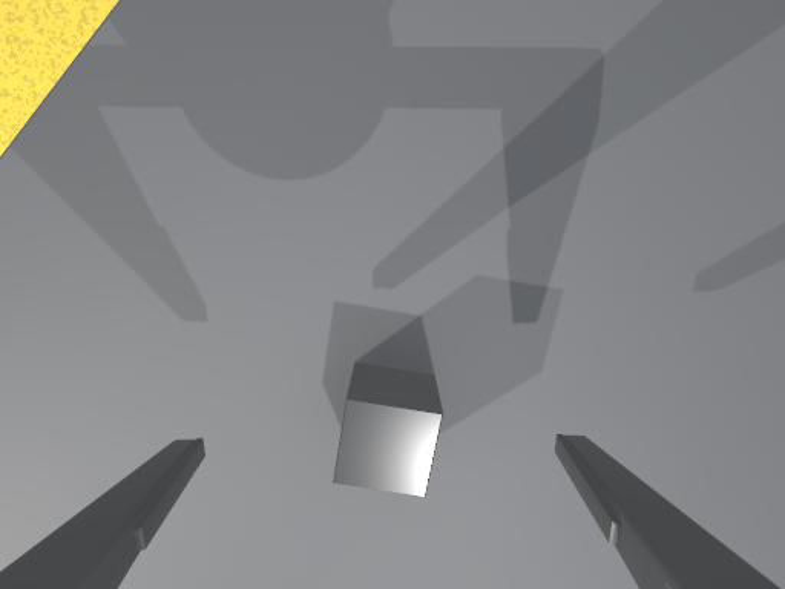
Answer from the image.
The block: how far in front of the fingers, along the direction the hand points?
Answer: 8 mm
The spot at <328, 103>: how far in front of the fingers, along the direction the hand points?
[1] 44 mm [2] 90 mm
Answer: [1]
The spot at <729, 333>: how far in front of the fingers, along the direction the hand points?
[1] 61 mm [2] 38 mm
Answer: [2]
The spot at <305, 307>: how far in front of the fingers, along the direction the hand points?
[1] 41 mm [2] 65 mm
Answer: [1]
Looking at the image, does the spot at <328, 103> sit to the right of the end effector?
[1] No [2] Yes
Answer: [1]
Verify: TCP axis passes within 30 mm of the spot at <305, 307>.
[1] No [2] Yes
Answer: [1]
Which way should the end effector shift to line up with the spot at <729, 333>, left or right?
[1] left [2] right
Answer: [2]
